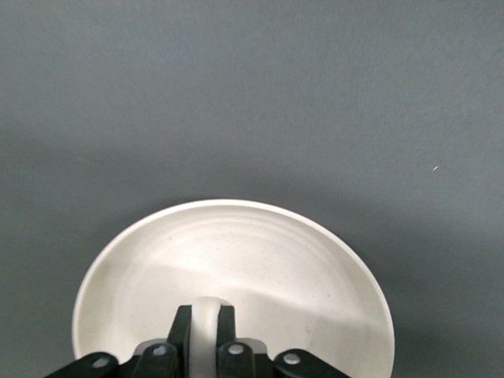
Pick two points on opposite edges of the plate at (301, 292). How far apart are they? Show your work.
Actual size ≈ 18.0 cm
Opposite edges: (88, 270), (387, 306)
Apparent size = √((387 − 88)² + (306 − 270)²) = 301 px
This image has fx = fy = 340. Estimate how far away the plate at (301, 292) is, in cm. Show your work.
Depth = focal length × actual size / apparent size = 340 × 18.0 / 301 = 20.3 cm
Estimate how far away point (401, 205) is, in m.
0.198
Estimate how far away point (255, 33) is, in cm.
18.0
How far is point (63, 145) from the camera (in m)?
0.205
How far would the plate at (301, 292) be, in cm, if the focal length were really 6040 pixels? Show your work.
Depth = focal length × actual size / apparent size = 6040 × 18.0 / 301 = 361.2 cm
